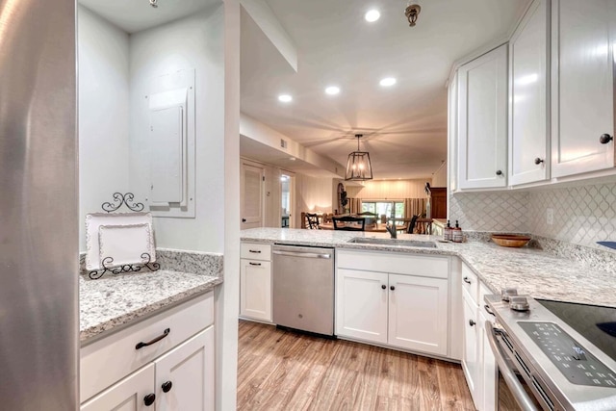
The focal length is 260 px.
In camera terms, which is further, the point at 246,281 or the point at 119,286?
the point at 246,281

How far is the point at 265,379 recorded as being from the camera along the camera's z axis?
1815mm

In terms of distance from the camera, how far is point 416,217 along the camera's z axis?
347cm

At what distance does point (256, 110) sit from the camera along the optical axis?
124 inches

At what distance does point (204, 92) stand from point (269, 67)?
2.89 feet

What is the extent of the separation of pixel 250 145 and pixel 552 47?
3230 millimetres

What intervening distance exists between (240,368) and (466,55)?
287cm

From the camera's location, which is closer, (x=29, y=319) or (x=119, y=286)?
(x=29, y=319)

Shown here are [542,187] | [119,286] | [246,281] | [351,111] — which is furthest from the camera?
[351,111]

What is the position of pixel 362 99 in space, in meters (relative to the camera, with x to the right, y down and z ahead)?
(0.58, -1.14, 2.85)

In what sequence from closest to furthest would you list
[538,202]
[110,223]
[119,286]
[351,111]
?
[119,286] < [110,223] < [538,202] < [351,111]

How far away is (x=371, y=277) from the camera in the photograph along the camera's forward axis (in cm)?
214

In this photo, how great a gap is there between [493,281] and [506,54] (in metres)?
1.55

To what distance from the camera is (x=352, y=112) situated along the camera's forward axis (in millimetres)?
3213

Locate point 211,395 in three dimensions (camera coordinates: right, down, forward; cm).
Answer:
(-44, 86, 121)

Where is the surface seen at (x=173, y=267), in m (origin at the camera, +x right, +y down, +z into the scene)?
(-0.68, 0.31, 1.35)

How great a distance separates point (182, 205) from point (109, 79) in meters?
0.79

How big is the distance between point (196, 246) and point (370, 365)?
5.16 ft

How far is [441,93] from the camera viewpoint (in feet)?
8.80

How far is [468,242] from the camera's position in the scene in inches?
91.2

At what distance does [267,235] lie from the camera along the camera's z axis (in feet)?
8.92

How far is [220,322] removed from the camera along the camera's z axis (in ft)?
4.12

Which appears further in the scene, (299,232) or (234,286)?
(299,232)
